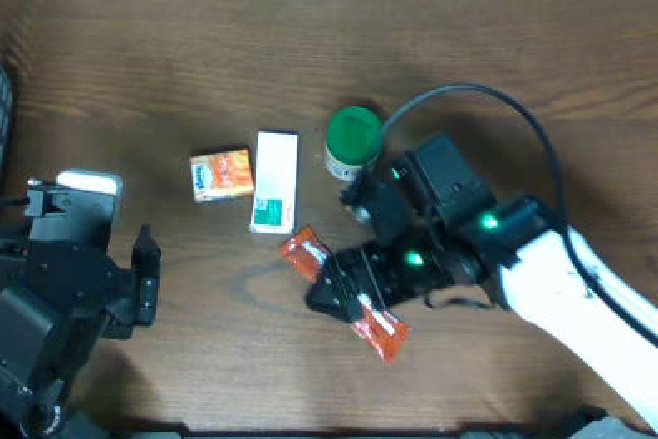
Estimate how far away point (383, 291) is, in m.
0.70
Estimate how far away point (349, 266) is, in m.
0.72
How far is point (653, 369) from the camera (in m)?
0.46
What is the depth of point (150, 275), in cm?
58.0
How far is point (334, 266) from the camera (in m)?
0.71
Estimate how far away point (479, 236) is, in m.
0.58
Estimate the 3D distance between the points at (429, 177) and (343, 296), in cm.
14.8
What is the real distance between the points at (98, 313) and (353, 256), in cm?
33.4
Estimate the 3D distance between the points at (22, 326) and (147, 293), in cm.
17.4
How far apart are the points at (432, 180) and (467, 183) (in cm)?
3.1
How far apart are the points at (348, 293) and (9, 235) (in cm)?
30.7
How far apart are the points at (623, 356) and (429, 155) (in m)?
0.23
